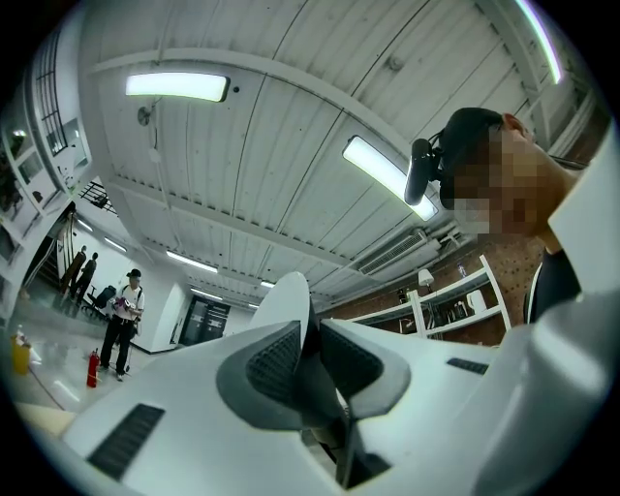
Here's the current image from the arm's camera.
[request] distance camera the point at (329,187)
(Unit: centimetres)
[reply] 172
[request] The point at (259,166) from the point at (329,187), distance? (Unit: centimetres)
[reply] 88
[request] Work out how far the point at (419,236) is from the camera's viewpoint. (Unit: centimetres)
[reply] 187
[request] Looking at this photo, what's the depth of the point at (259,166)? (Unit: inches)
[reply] 60
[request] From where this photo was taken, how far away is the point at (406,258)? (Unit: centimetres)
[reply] 222
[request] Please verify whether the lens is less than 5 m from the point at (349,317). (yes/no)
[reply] yes
